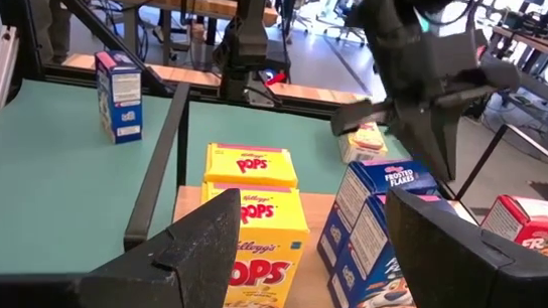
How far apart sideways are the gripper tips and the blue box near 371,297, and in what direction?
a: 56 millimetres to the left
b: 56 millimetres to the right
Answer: b
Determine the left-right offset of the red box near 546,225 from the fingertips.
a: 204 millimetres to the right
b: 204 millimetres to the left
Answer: a
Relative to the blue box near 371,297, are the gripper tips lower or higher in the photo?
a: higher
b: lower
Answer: a
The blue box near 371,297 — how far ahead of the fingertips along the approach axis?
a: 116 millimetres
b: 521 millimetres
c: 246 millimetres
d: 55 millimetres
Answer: a
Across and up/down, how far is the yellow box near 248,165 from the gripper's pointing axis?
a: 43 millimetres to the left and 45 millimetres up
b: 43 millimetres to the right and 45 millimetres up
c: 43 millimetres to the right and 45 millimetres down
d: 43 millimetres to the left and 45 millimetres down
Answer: d
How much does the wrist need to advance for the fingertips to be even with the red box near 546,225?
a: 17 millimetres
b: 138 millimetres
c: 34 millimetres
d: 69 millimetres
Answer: b
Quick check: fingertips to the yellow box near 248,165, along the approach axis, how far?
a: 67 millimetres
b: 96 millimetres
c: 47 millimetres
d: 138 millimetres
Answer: d
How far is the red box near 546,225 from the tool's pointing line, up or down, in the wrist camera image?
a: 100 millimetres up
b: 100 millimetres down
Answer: b
